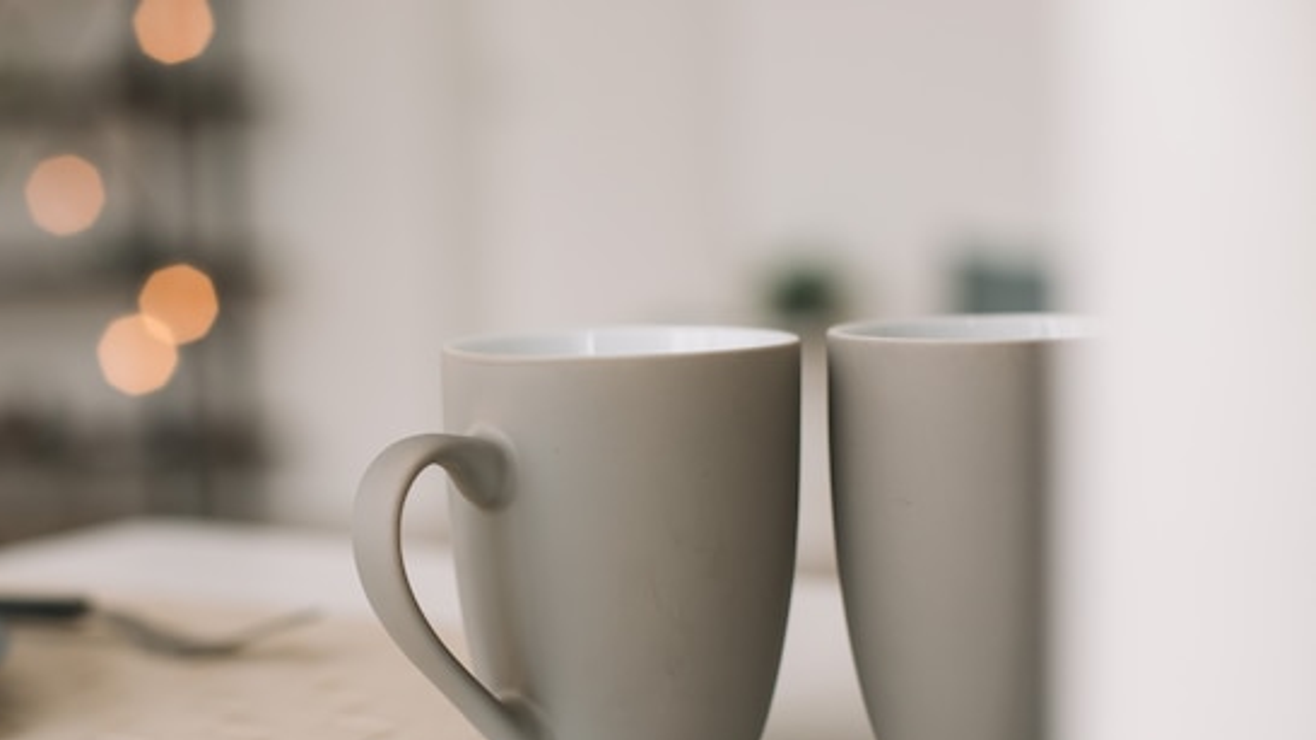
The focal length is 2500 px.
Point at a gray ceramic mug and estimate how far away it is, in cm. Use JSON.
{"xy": [950, 538], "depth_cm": 56.4}
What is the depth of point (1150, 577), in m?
0.302
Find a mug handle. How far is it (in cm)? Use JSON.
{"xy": [394, 579], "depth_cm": 56.4}
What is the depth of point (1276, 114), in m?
0.297
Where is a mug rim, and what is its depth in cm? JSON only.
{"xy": [618, 343], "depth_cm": 63.5}
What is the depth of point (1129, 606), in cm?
30.2
